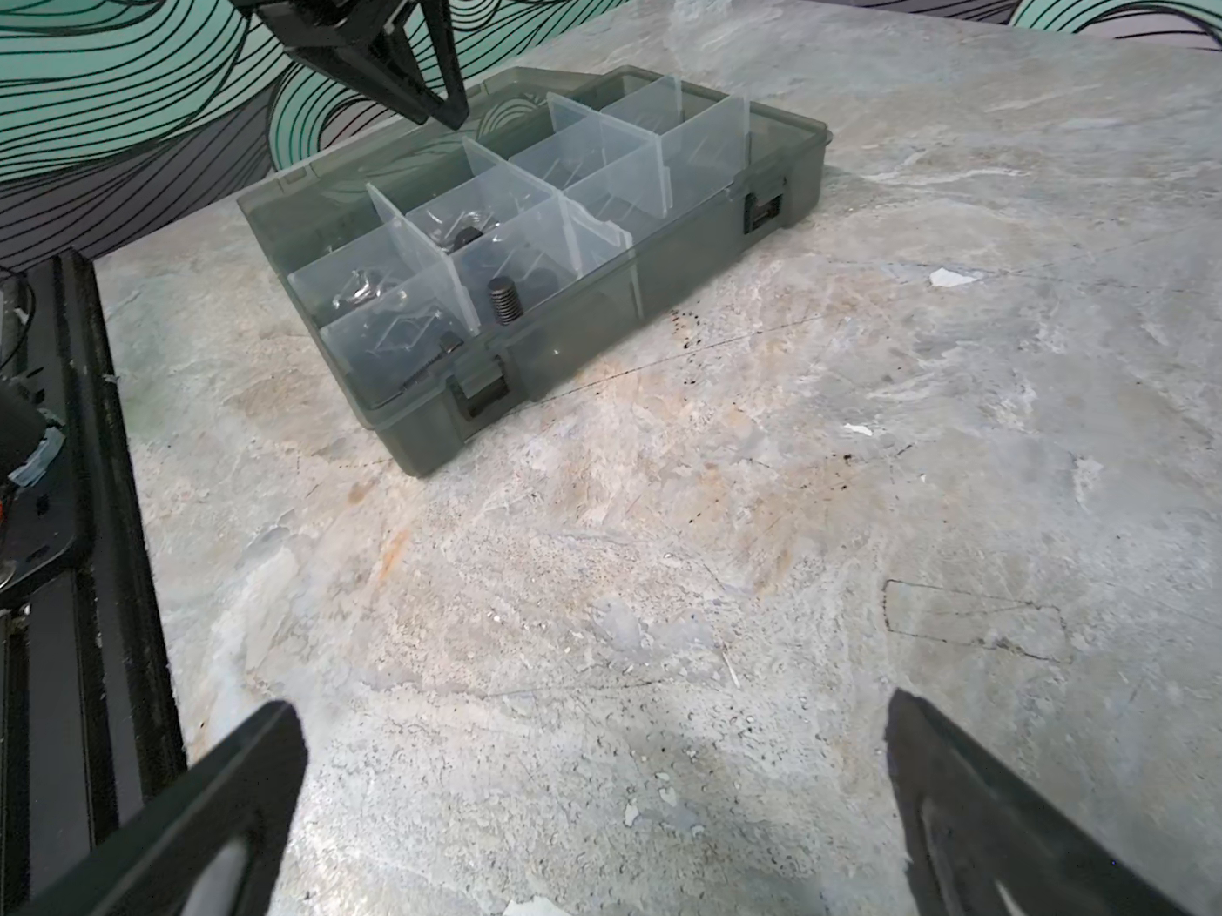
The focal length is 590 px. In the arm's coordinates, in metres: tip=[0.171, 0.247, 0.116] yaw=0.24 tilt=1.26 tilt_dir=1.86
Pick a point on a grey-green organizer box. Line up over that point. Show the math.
Grey-green organizer box: pixel (607, 185)
Spot straight below the gripper: (647, 865)
Offset right in the image ≈ 0.006 m (measured parallel to the ground, though from here the point appears left of the landing spot)
Offset up in the image ≈ 0.291 m
Image right, in the arm's axes = (cos(yaw), sin(yaw)) = (cos(0.24), sin(0.24)) = (0.971, 0.238)
Image up, in the arm's axes = (-sin(yaw), cos(yaw)) = (-0.238, 0.971)
Move = offset right · image right + offset up · image up = 0.006 · (0.971, 0.238) + 0.291 · (-0.238, 0.971) = (-0.063, 0.284) m
Goal = tip + move = (0.171, 0.247) + (-0.063, 0.284) = (0.108, 0.531) m
Distance to move = √((-0.063)² + 0.284²) = 0.291 m
Lined up before moving (within 0.02 m)? 0.291 ≥ 0.02, so no
